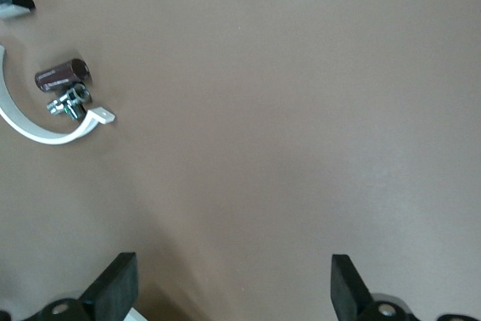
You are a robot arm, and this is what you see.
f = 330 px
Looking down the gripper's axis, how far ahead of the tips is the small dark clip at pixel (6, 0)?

The small dark clip at pixel (6, 0) lies ahead of the gripper tips, along the gripper axis, by 9.6 in.

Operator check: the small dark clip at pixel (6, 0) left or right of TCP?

Horizontally, the small dark clip at pixel (6, 0) is offset from the gripper to the left.

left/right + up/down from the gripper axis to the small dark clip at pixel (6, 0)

Aligning the claw with the small dark clip at pixel (6, 0) in the tool frame takes 11.2 in left and 8.5 in up.

